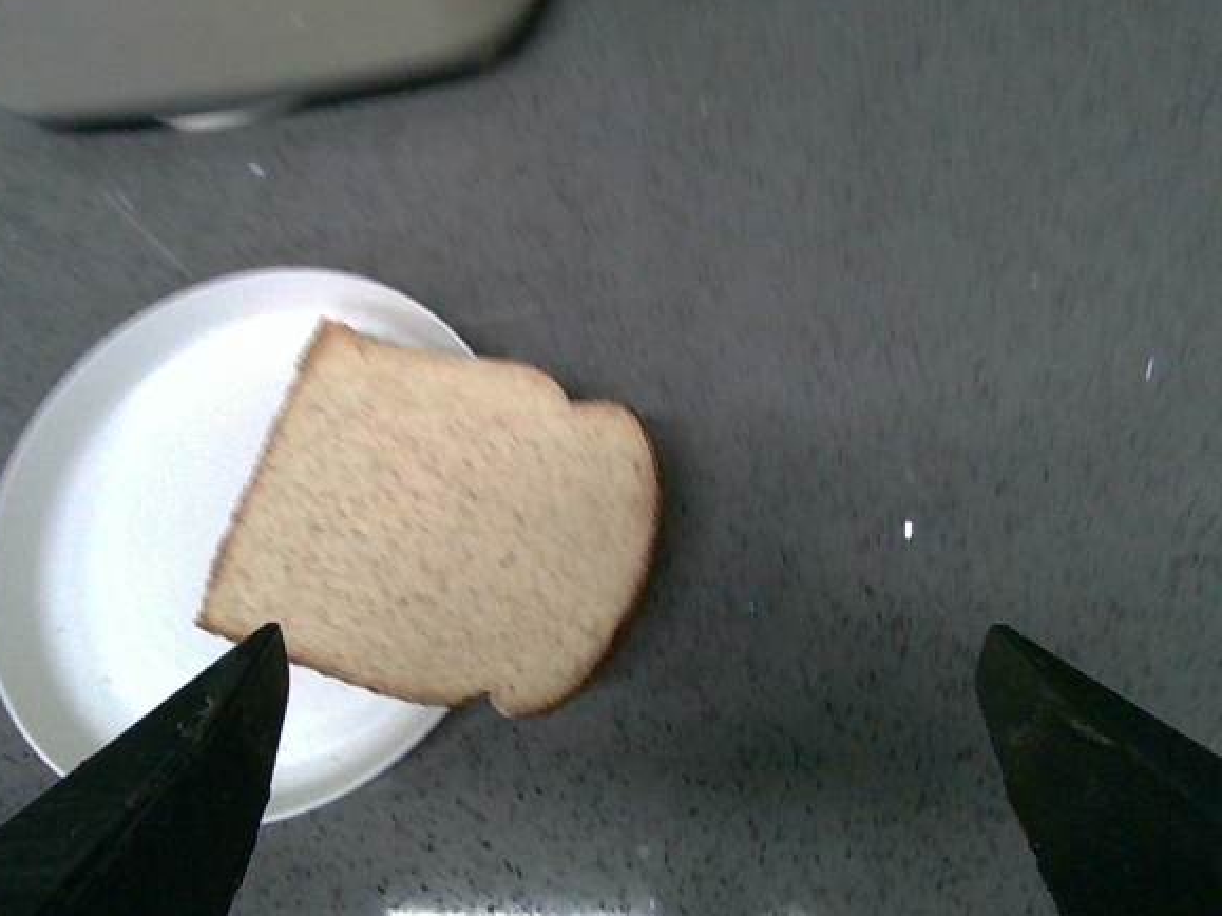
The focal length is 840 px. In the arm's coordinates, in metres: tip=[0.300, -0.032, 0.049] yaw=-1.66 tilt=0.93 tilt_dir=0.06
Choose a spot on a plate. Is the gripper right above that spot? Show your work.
Plate: pixel (127, 471)
Spot straight below the gripper: (668, 742)
Offset right in the picture ≈ -0.193 m
Offset up in the picture ≈ 0.091 m
Picture right, in the arm's axes = (cos(yaw), sin(yaw)) = (cos(-1.66), sin(-1.66)) = (-0.089, -0.996)
Picture up, in the arm's axes = (-sin(yaw), cos(yaw)) = (0.996, -0.089)
Move = offset right * picture right + offset up * picture up = -0.193 * (-0.089, -0.996) + 0.091 * (0.996, -0.089) = (0.108, 0.184) m
Target = tip + move = (0.300, -0.032) + (0.108, 0.184) = (0.408, 0.152) m
Distance to move = sqrt(0.108^2 + 0.184^2) = 0.213 m
Lined up (within 0.02 m)? 0.213 >= 0.02, so no
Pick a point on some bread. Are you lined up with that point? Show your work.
Bread: pixel (446, 524)
Spot straight below the gripper: (668, 742)
Offset right in the picture ≈ -0.062 m
Offset up in the picture ≈ 0.059 m
Picture right, in the arm's axes = (cos(yaw), sin(yaw)) = (cos(-1.66), sin(-1.66)) = (-0.089, -0.996)
Picture up, in the arm's axes = (-sin(yaw), cos(yaw)) = (0.996, -0.089)
Move = offset right * picture right + offset up * picture up = -0.062 * (-0.089, -0.996) + 0.059 * (0.996, -0.089) = (0.064, 0.057) m
Target = tip + move = (0.300, -0.032) + (0.064, 0.057) = (0.364, 0.025) m
Distance to move = sqrt(0.064^2 + 0.057^2) = 0.086 m
Lined up (within 0.02 m)? 0.086 >= 0.02, so no
